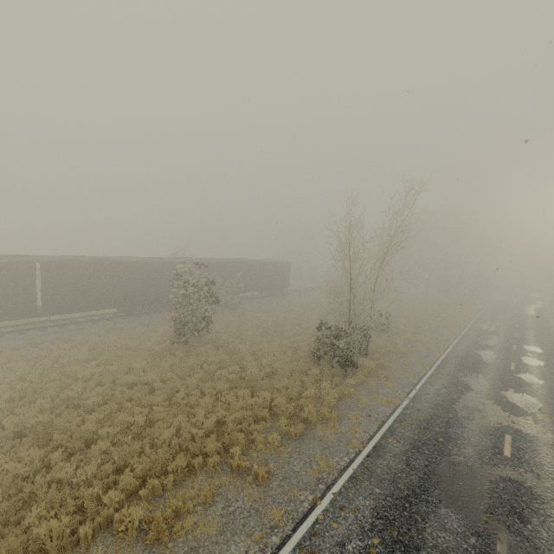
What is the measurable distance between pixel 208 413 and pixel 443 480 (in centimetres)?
851

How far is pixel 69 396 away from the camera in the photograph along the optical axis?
1163cm

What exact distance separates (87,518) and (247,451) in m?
4.46

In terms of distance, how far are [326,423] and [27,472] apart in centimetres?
967

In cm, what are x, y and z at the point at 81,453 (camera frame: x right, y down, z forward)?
(-632, 570, 897)

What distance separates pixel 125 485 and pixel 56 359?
36.6ft

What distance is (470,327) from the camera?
27547 millimetres

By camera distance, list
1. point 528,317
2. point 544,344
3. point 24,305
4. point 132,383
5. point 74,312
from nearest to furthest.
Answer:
point 132,383
point 24,305
point 74,312
point 544,344
point 528,317

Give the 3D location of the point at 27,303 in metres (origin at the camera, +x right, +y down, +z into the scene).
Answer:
(-15.76, 1.67, 17.48)

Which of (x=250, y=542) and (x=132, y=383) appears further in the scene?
(x=132, y=383)

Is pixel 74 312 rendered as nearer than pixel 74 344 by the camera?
No

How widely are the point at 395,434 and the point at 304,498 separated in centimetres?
456

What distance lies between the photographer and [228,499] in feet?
24.7

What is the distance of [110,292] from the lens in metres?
21.2

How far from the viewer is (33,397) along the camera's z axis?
38.1 feet

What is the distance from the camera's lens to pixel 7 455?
27.7 feet

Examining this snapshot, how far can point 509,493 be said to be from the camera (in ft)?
25.7

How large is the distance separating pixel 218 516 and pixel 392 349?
51.8 ft

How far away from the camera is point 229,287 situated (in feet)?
99.7

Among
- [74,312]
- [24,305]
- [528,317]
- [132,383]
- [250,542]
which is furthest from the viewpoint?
[528,317]

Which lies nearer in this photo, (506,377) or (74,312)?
(506,377)

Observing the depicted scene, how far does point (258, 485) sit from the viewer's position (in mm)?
8031

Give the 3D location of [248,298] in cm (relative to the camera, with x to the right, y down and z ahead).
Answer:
(-357, 261, 3409)
